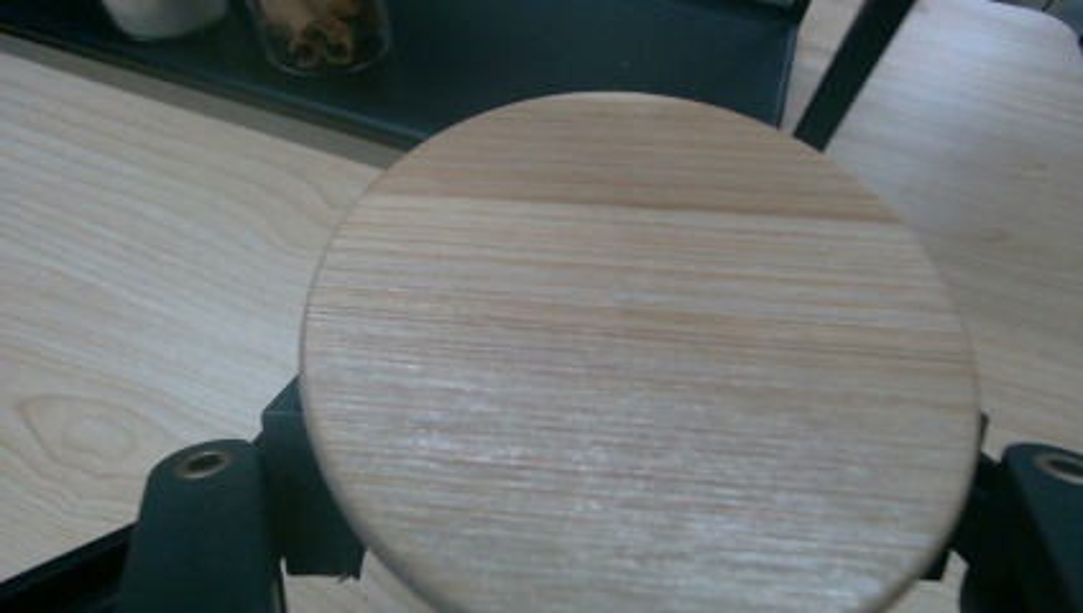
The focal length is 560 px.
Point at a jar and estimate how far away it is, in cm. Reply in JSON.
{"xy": [325, 37], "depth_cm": 26.2}
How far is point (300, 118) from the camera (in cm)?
27.3
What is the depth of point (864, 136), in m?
0.29
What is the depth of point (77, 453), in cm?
17.8
